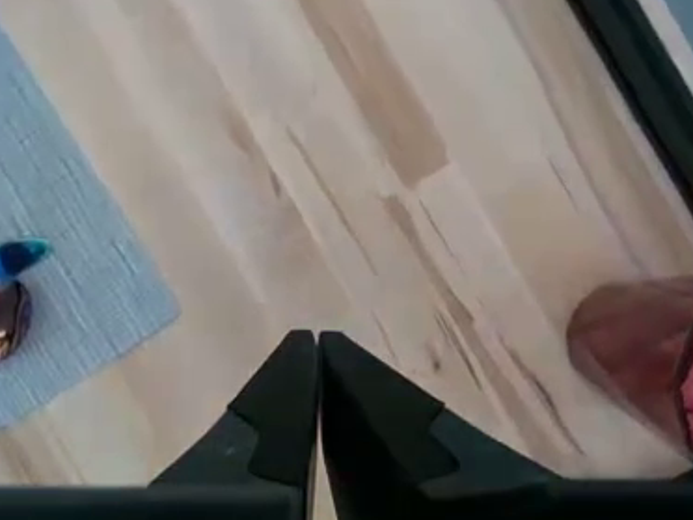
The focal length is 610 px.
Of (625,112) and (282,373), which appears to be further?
(625,112)

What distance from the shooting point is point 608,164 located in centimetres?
35.2

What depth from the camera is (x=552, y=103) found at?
0.347m

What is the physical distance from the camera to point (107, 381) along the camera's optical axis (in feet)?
1.054

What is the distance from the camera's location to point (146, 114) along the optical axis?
0.320 metres

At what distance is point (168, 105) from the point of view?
12.66 inches

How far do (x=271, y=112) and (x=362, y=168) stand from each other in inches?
2.31

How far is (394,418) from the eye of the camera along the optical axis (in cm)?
7.3

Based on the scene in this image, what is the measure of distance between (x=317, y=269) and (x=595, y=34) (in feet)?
0.651

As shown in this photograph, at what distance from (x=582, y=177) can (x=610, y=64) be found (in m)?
0.064

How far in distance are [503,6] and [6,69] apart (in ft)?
0.904

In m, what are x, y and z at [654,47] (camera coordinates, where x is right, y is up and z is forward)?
(0.161, 0.112, 0.341)

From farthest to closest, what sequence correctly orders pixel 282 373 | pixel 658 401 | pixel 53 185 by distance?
pixel 53 185 > pixel 658 401 > pixel 282 373

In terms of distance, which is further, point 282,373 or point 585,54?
point 585,54

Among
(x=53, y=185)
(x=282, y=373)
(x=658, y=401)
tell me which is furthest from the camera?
(x=53, y=185)

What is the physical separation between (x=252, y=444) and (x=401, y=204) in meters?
0.282

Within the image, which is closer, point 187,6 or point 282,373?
point 282,373

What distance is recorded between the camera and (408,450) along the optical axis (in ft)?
0.217

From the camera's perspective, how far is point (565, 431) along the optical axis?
35.3 centimetres

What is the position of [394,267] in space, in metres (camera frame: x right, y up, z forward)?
(0.025, -0.004, 0.339)

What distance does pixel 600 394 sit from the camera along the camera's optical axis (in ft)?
1.165

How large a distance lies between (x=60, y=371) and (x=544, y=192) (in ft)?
0.936

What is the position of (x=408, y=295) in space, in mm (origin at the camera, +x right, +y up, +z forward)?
(33, -19, 340)
